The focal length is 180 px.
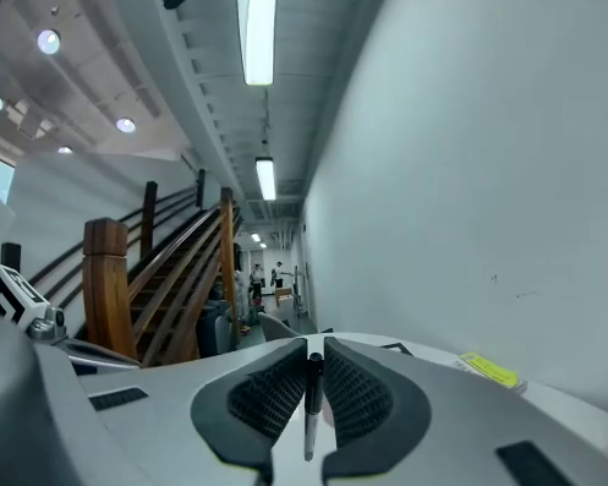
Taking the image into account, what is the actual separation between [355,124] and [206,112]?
146.3cm

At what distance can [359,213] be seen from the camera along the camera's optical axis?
107.5 cm

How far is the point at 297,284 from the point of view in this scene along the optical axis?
4250mm

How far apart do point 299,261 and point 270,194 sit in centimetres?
166.6

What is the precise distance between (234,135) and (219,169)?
0.539m

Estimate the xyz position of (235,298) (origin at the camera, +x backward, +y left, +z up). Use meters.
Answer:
(-2.805, 1.097, -0.874)

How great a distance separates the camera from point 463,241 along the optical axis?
395mm

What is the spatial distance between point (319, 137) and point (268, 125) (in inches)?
23.38

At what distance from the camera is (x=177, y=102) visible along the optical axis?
1165 mm

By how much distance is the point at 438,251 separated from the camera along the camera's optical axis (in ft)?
1.591

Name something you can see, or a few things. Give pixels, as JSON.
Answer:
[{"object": "marker", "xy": [312, 403]}]

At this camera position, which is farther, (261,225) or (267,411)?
(261,225)

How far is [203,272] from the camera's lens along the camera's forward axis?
215.0 cm

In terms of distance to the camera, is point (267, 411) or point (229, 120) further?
point (229, 120)

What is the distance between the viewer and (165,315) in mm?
1138

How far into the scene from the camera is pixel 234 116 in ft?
5.608

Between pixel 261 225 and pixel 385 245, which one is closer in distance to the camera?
pixel 385 245

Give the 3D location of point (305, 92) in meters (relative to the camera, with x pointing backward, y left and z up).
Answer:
(-1.475, 0.001, 1.419)
